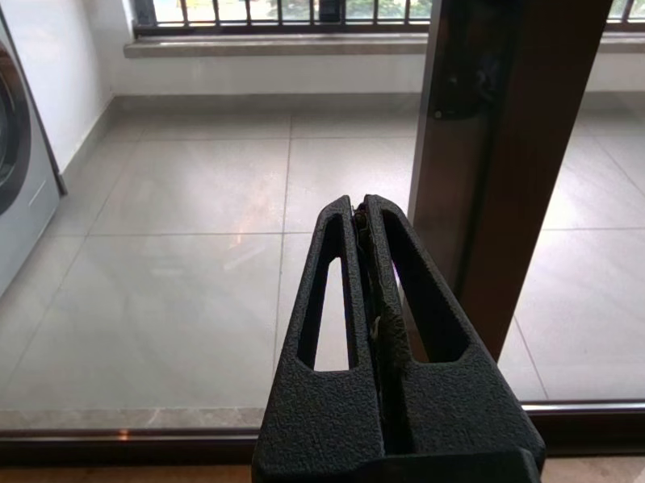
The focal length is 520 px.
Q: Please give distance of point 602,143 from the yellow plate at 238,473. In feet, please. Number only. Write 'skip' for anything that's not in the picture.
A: skip
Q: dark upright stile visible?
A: Yes
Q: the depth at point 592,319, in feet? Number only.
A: 4.4
